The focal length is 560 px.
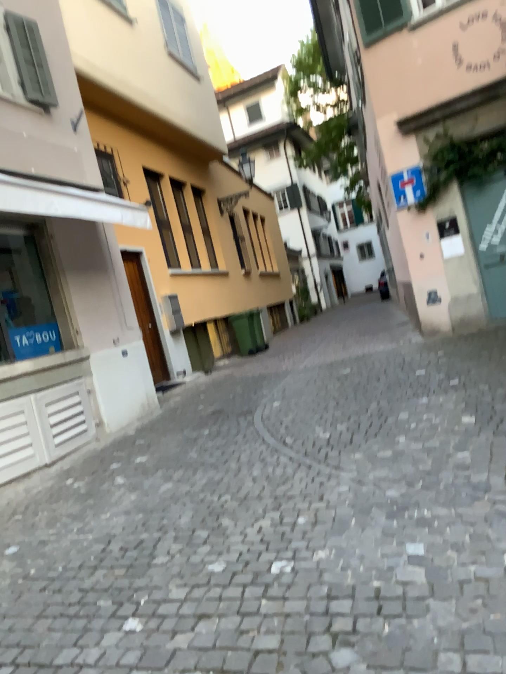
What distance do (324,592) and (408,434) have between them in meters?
1.99

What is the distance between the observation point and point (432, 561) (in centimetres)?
252

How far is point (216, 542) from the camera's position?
3.09 metres

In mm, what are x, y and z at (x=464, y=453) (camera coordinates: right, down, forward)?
(1355, 788, 3566)

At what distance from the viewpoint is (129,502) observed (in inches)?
156

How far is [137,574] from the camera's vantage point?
2.93 m

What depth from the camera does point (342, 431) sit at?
461cm

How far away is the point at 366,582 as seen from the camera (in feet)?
8.08

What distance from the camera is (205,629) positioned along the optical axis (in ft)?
7.45

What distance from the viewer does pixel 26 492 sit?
4.72 m

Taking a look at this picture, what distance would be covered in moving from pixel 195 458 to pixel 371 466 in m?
1.52

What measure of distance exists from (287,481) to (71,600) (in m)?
1.61

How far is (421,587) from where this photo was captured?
235cm

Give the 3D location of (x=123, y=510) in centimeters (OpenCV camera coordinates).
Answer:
(-88, 124, 383)

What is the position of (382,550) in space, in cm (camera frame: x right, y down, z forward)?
(63, 106, 269)

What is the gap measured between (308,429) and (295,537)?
1.82 m
